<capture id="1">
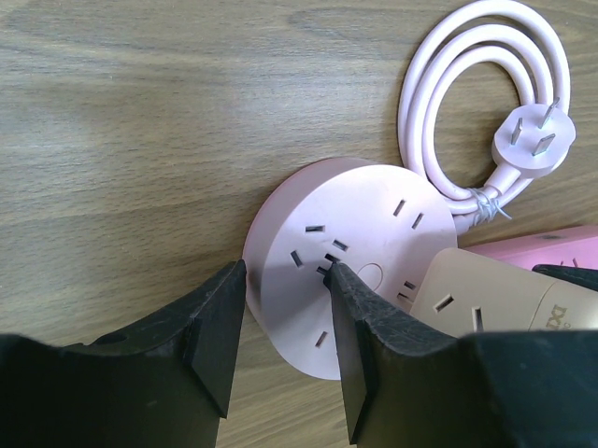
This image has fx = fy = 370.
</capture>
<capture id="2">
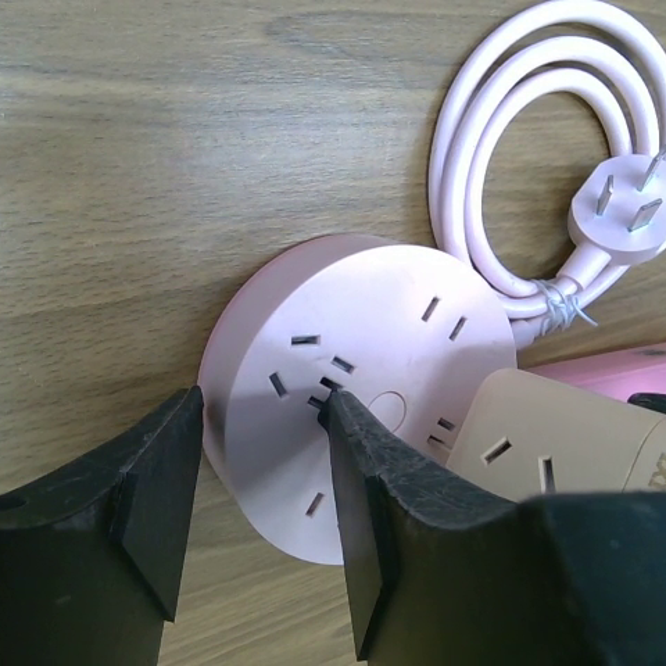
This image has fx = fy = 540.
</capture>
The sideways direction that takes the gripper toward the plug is right.
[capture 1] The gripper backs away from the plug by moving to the left.
